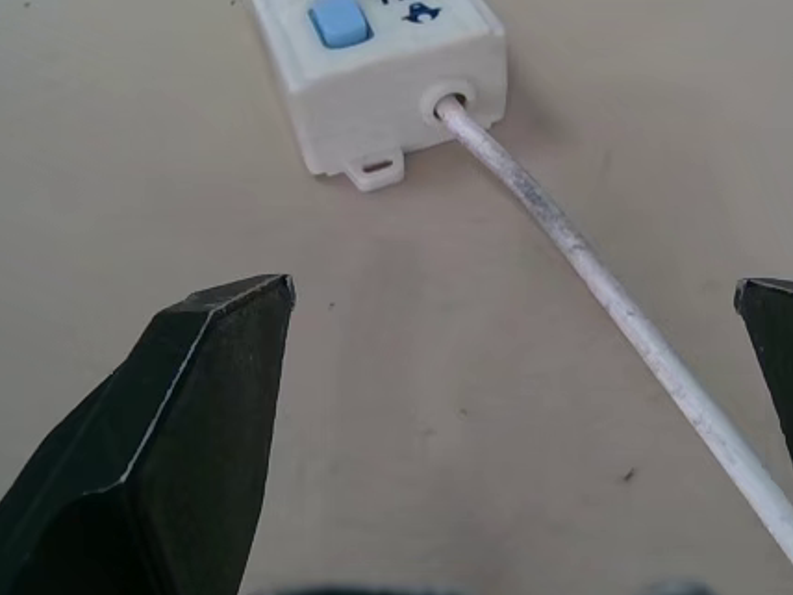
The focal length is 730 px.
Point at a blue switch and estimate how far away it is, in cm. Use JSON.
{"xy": [339, 17], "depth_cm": 18.7}
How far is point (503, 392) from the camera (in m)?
0.17
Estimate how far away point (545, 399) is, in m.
0.17
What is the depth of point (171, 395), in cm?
6.5
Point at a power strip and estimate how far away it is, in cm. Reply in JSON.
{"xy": [391, 36], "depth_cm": 18.7}
